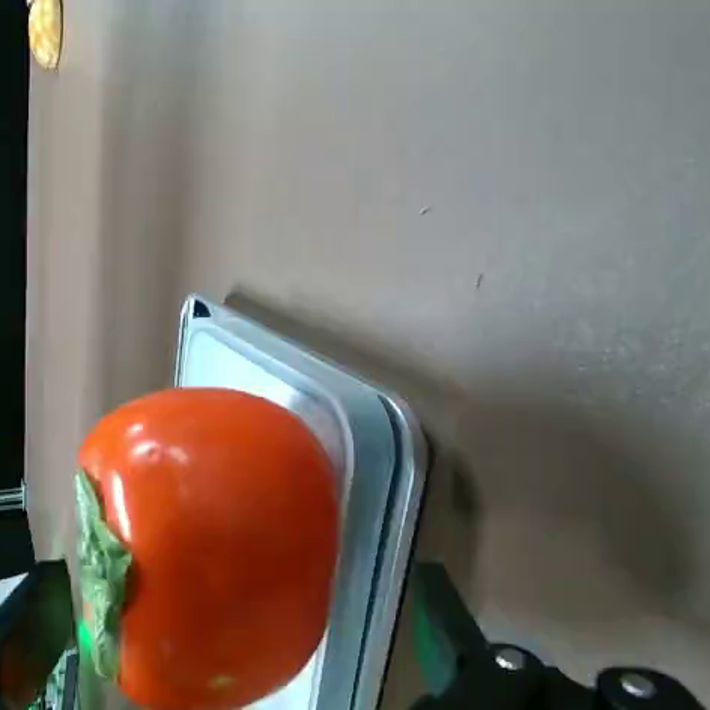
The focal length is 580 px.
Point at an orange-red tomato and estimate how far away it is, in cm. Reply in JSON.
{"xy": [212, 482], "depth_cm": 13.4}
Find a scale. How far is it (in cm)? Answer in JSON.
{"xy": [370, 435], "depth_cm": 16.5}
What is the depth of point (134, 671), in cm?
13.4
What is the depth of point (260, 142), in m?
0.285
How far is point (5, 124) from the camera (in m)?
1.079
